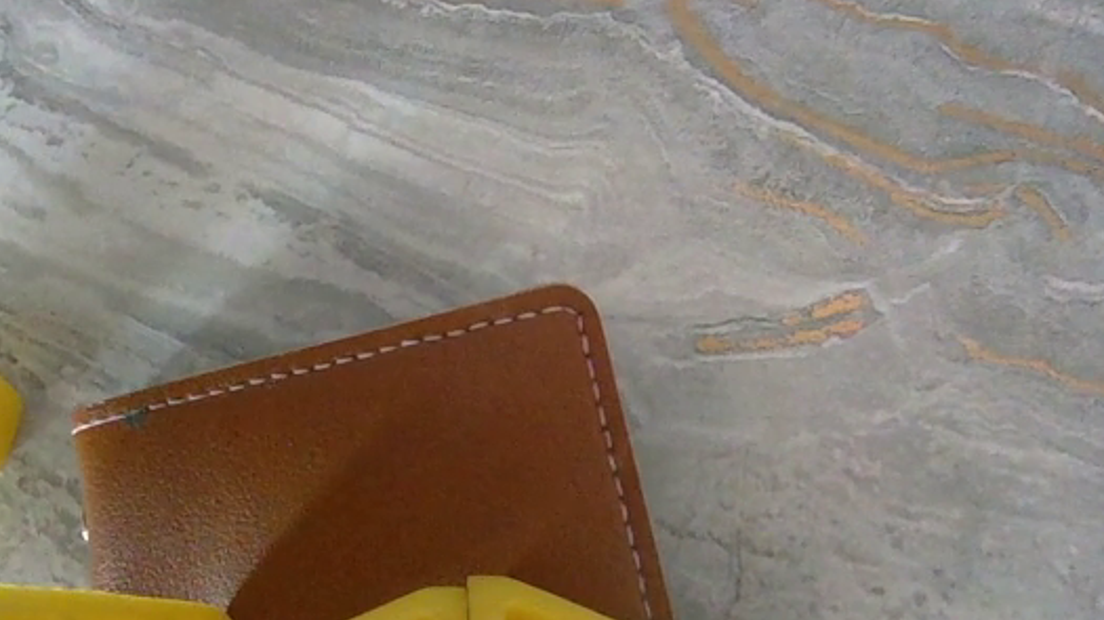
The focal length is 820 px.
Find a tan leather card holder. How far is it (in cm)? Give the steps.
Pixel: (297, 490)
Endpoints: (100, 586), (631, 456)
Size in pixels = √((631 - 100)² + (586 - 456)²) = 547 px
True size ≈ 7.3 cm
Depth = focal length · true size / size in pixels = 820 · 7.3 / 547 = 10.9 cm
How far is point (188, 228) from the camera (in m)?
0.129
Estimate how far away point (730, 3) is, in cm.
11.7
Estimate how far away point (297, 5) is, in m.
0.129
